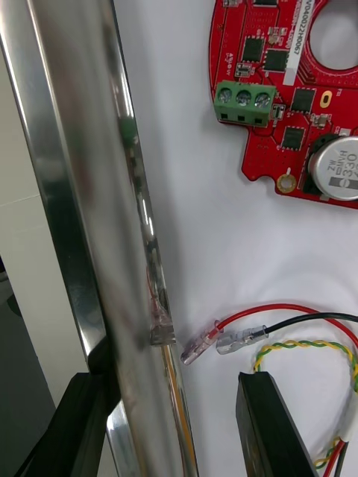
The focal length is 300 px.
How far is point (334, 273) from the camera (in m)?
0.107
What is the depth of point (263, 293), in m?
0.114
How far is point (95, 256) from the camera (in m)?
0.091
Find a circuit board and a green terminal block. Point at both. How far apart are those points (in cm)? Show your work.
Circuit board: at (264, 68), depth ≈ 8.7 cm
Green terminal block: at (230, 101), depth ≈ 8.0 cm
Offset across the image ≈ 1.7 cm
Depth offset = 8.7 − 8.0 = 0.7 cm
Total distance = √(offset across the image² + depth offset²) = √(1.7² + 0.7²) = 1.8 cm
